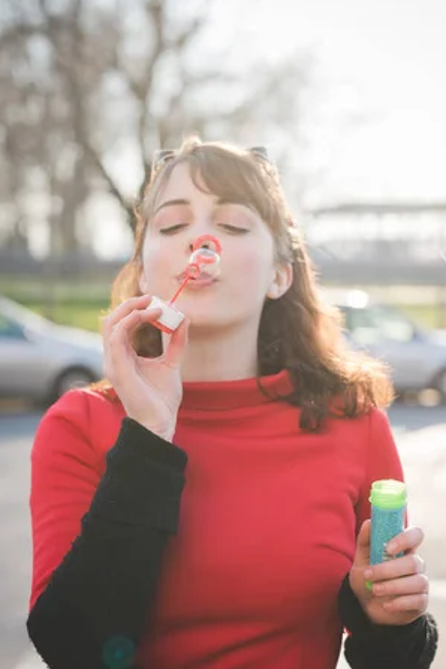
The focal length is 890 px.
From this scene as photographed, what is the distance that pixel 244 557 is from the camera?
4.97ft

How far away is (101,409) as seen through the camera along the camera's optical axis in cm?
165

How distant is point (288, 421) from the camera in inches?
68.8

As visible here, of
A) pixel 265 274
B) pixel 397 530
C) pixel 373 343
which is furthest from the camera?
pixel 373 343

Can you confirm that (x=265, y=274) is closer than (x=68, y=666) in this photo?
No

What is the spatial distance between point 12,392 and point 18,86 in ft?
34.2

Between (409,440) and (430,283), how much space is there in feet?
49.0

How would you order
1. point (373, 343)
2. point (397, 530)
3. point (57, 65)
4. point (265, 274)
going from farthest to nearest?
point (57, 65) > point (373, 343) > point (265, 274) > point (397, 530)

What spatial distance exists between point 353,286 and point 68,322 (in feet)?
25.9

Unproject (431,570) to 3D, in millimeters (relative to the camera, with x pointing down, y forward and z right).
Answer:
(1402, 5184, 1239)

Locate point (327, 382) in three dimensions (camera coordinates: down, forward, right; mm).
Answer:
(102, 1884, 222)

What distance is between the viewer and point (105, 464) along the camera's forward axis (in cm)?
159

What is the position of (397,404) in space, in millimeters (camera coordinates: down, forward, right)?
(1000, 12525, 2480)

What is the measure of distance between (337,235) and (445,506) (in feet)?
79.2

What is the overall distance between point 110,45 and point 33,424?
38.2ft

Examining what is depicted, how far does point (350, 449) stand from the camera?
5.66 ft

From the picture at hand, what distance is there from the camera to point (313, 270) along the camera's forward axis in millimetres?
2227

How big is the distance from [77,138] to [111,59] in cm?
191

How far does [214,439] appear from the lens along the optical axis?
1.67 m

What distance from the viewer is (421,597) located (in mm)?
1432

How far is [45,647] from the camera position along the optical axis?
1.40 meters

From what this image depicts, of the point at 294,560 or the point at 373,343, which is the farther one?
the point at 373,343
